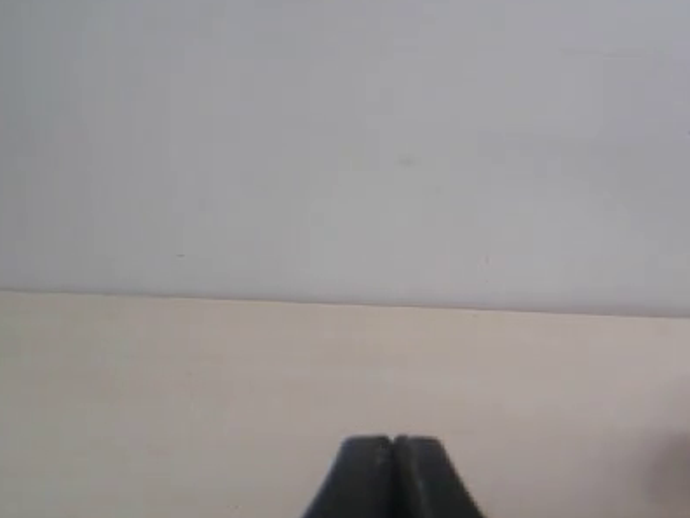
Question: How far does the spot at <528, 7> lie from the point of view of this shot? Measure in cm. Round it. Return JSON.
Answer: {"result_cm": 63}

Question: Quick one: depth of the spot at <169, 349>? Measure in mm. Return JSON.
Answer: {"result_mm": 615}

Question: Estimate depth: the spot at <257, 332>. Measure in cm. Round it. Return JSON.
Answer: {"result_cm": 65}

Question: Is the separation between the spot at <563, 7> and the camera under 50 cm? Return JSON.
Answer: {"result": false}

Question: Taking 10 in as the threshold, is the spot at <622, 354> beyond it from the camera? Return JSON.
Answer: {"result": true}

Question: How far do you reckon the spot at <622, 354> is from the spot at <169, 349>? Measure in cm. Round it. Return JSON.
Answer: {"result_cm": 35}

